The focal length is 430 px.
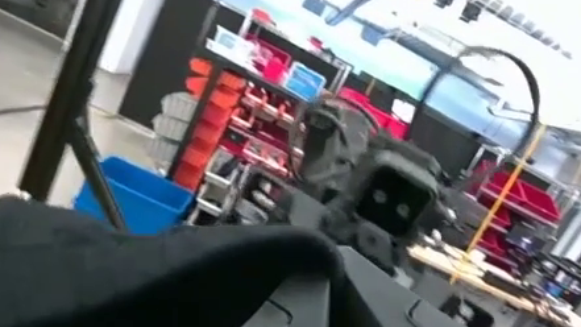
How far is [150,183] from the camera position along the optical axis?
2440 millimetres

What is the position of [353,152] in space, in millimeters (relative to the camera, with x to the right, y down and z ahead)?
(73, -12, 494)

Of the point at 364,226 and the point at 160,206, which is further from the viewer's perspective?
the point at 160,206

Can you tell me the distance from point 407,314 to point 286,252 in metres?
0.04

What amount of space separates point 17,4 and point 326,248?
6561 millimetres

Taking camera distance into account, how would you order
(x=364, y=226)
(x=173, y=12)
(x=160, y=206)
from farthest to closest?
(x=173, y=12) > (x=160, y=206) > (x=364, y=226)

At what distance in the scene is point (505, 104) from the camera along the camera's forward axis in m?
5.19

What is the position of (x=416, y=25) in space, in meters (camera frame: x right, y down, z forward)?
(1.373, -1.489, 4.741)

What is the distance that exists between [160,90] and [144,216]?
2280 millimetres

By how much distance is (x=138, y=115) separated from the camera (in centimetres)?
421.9

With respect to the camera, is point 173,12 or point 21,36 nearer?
point 173,12

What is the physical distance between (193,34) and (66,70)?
376.1 centimetres

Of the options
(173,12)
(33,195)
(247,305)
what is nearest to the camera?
(247,305)

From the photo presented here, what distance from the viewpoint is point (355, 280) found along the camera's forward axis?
0.269ft

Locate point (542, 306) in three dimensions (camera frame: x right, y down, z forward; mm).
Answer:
(1534, 873, 2547)

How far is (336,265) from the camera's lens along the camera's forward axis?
0.09m

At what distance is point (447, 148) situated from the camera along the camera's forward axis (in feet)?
16.93

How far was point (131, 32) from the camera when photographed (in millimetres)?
5221

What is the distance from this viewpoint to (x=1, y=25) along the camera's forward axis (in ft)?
17.49

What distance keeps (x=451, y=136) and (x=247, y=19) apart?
2806 millimetres

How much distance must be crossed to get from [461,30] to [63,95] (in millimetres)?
4568

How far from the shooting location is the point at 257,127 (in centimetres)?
249.8

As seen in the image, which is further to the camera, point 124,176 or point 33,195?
point 124,176
